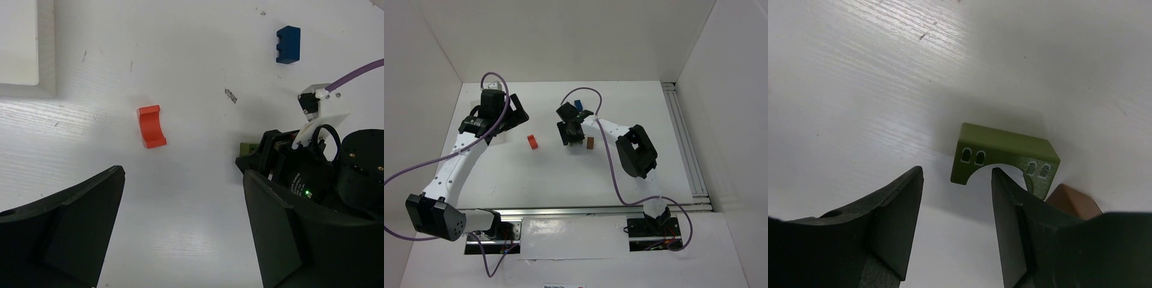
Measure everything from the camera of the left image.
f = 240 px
how far till the fingertips are even with the tray at [18, 48]
In mm, please. Answer: 200 millimeters.
Give me the side offset to the tray at [18, 48], measured from the fingertips. In mm, please. Answer: Looks like 216 millimeters to the left.
